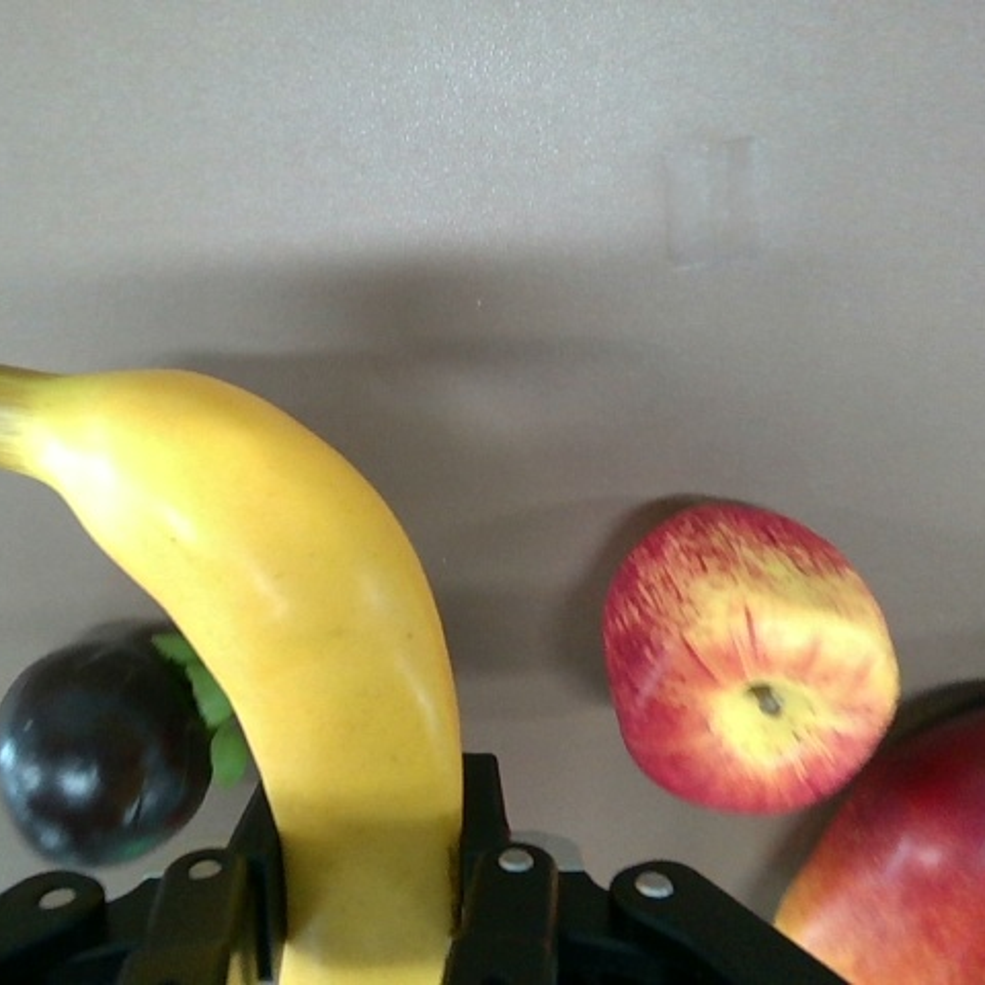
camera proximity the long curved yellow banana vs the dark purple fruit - the long curved yellow banana
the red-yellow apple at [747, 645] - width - 6.4cm
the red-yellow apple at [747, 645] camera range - 17.6cm
